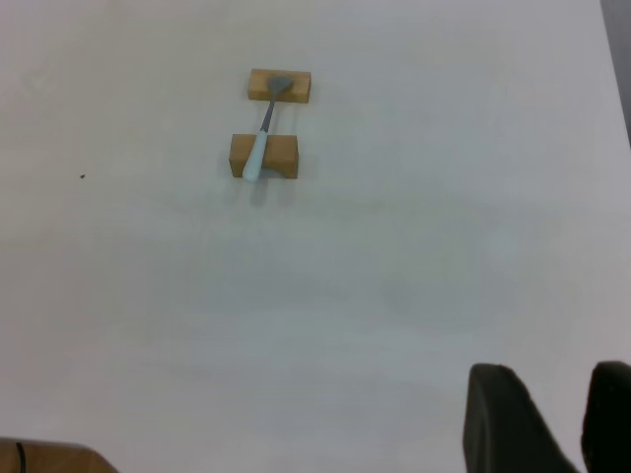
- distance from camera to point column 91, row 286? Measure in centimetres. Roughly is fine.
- Approx. 51 centimeters
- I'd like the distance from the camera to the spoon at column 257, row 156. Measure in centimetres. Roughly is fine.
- Approx. 54 centimeters
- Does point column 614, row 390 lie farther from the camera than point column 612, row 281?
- No
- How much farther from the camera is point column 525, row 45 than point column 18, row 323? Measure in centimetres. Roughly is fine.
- Approx. 15 centimeters
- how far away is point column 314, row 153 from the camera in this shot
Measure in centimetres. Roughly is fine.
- Approx. 58 centimeters
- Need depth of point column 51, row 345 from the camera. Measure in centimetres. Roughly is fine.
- Approx. 49 centimeters
